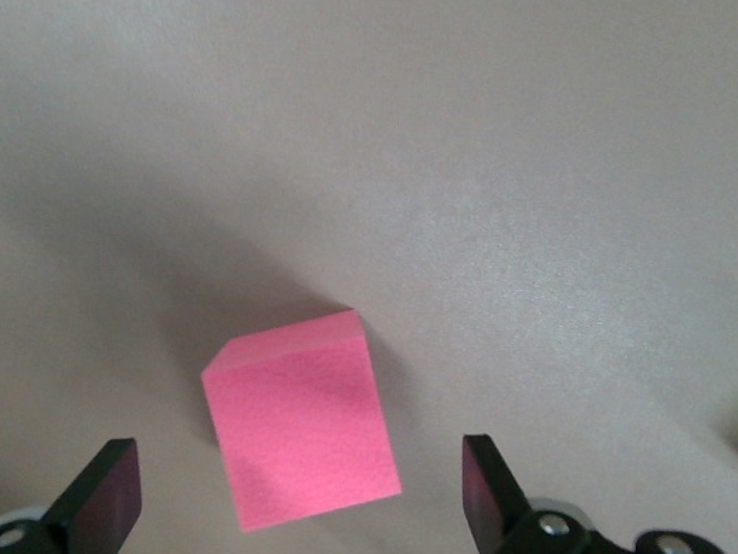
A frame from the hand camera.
To be level with the deep pink block at pixel (293, 397), the gripper must still advance 3 centimeters.
